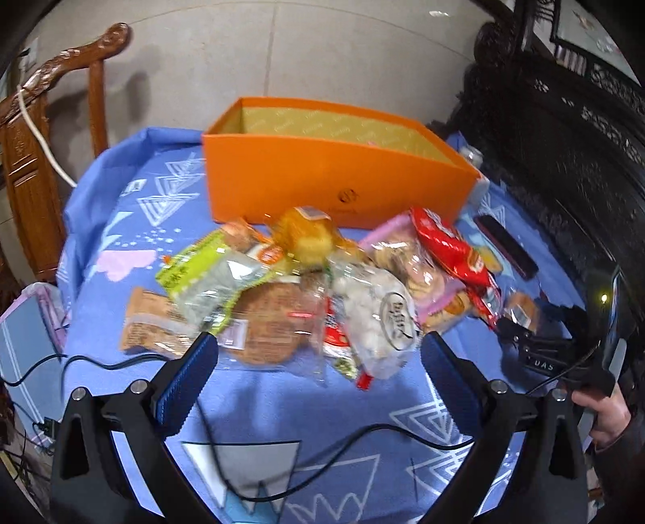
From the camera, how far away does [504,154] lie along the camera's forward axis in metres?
0.460

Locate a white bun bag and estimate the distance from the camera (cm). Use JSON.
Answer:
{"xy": [375, 319], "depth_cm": 15.7}

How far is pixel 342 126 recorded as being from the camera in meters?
0.403

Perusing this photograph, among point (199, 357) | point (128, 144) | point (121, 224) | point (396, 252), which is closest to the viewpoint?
point (199, 357)

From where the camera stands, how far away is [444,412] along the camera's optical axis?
6.89 inches

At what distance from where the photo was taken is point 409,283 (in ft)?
0.682

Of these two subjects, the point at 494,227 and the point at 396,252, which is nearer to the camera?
the point at 396,252

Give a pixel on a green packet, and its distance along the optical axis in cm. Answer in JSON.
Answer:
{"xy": [202, 278], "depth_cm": 18.0}

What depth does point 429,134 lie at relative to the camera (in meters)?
0.366

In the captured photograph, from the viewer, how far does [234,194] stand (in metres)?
0.258

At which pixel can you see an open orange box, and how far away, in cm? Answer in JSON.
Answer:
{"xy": [323, 177], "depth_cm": 25.4}

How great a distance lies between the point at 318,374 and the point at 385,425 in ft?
0.234

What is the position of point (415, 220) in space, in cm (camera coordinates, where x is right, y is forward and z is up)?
(9.2, 22.2, 4.3)

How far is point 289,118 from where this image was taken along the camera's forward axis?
0.382m

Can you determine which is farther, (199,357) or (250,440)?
(250,440)

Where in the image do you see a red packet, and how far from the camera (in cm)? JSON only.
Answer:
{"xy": [448, 246], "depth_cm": 21.5}

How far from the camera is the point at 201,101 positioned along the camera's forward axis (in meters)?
0.402

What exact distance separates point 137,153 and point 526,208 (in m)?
0.823

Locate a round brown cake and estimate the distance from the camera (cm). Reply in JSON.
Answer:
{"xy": [274, 323], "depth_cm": 17.8}

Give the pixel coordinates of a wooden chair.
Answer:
[32,143]

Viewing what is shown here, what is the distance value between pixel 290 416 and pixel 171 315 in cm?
12.4

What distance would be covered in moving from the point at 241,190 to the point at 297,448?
0.832ft

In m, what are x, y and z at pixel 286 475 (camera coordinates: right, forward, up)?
(-0.024, 0.130, -0.152)
